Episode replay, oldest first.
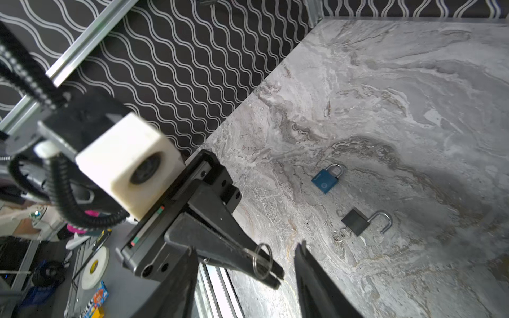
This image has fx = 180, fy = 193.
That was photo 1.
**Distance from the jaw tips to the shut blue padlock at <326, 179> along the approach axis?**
229 mm.

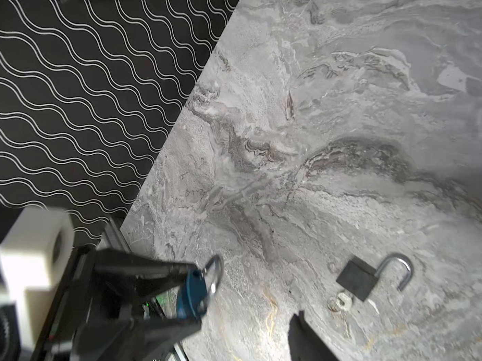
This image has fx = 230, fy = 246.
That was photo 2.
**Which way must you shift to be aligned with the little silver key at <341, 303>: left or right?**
Right.

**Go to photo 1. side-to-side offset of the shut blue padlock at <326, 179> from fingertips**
162 mm right.

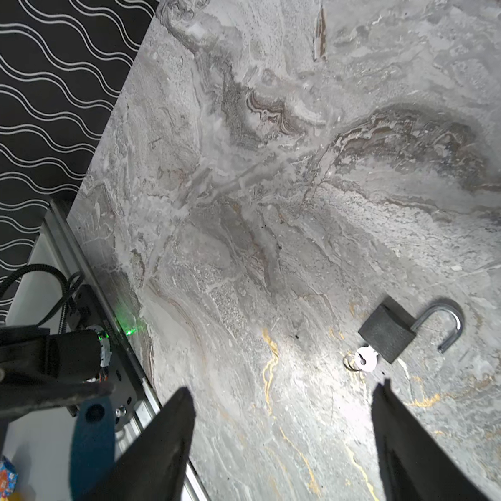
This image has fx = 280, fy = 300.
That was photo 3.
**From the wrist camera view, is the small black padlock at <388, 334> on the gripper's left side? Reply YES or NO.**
NO.

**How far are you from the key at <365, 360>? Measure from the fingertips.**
146 mm.

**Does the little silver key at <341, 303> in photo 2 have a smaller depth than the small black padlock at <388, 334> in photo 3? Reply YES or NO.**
NO.

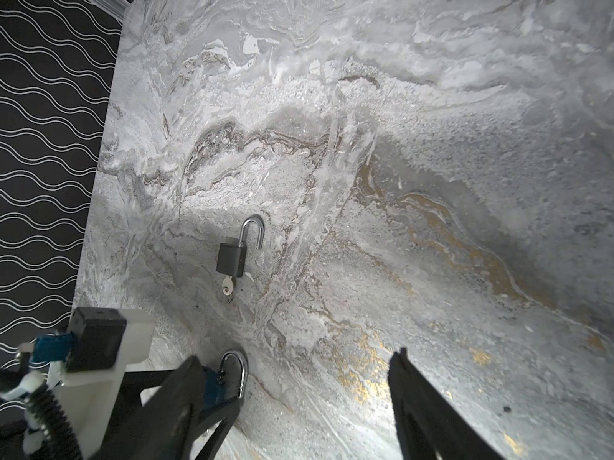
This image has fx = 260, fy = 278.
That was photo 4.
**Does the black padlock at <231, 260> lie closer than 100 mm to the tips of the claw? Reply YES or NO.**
NO.

